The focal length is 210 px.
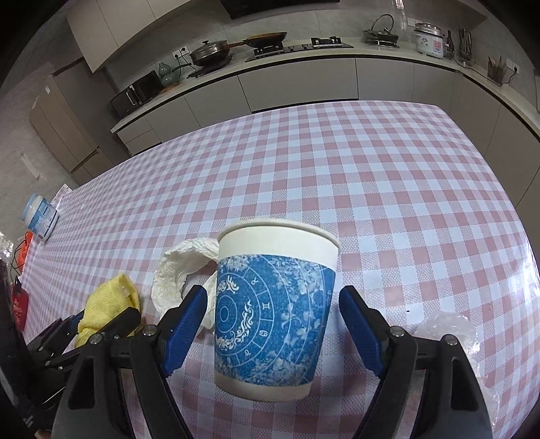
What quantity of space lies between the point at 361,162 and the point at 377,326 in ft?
0.565

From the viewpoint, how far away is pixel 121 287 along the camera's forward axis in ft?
0.465

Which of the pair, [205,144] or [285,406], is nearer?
[285,406]

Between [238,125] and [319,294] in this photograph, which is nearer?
[319,294]

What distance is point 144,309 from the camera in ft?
0.541

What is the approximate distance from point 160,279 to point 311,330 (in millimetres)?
125

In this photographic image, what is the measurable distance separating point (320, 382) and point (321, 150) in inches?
8.79

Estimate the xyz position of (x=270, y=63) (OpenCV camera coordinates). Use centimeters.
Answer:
(-0.5, -108.1, 99.5)

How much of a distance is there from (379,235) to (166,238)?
0.208 metres

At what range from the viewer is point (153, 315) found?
15.9 centimetres

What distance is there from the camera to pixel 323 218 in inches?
6.66

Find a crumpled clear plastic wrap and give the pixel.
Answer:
(449,331)

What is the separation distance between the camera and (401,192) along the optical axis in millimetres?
162

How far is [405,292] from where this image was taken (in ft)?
0.388

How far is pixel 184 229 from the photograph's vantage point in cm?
20.7

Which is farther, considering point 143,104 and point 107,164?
point 107,164

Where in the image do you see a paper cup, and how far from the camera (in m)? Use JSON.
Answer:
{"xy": [277, 250], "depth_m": 0.091}

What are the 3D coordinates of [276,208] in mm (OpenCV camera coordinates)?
(5, -23, 189)

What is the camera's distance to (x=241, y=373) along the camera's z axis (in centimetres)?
7.4
